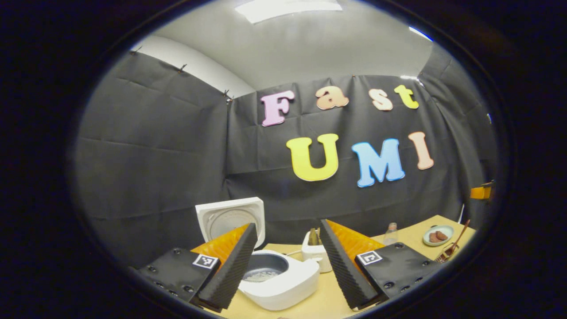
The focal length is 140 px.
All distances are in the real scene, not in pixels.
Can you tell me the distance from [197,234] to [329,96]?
1.322m

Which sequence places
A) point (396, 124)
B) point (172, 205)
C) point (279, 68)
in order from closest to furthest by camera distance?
point (172, 205), point (396, 124), point (279, 68)

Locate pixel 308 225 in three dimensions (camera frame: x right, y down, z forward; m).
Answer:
(0.155, 0.450, 0.775)

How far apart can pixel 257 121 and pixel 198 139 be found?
456mm

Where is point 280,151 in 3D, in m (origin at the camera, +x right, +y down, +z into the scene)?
(-0.022, -0.066, 0.896)

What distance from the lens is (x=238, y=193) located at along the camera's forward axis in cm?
93.6

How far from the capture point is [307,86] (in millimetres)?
912

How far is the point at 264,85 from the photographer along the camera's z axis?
9.045ft

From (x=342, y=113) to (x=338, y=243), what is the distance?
884 millimetres

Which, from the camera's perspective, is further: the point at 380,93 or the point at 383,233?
the point at 380,93

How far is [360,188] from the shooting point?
2.352 feet

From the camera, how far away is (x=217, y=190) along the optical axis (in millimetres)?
900

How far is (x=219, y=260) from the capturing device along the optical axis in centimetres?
6.6

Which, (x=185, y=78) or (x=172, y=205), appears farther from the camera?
(x=185, y=78)

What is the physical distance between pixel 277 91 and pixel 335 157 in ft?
2.442

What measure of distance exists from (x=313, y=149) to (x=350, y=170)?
0.259m

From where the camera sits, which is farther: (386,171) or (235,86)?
(235,86)

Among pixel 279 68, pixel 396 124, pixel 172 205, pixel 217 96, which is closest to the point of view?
pixel 172 205

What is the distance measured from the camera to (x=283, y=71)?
223.3cm

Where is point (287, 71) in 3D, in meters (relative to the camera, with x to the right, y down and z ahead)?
(0.077, -1.938, 2.217)

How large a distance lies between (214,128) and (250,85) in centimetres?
243.5

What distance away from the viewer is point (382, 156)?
697mm

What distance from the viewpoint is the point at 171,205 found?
543 mm
